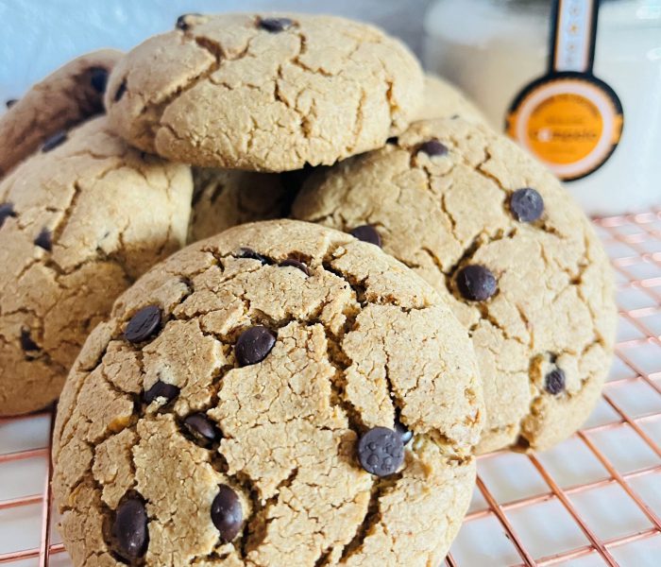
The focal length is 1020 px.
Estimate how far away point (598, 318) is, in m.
0.22
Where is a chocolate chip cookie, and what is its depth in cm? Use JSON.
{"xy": [491, 266], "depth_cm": 21.7}
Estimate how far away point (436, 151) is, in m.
0.23
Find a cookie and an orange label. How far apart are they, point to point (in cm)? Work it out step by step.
Cookie: pixel (268, 413), depth: about 18.0 cm
Orange label: pixel (567, 124), depth: about 29.8 cm
Offset across the image: about 10.6 cm
Depth offset = 29.8 - 18.0 = 11.8 cm
Total distance = sqrt(offset across the image^2 + depth offset^2) = sqrt(10.6^2 + 11.8^2) = 15.9 cm
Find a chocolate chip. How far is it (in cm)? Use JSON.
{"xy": [131, 529], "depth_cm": 17.4}
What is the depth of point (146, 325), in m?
0.20
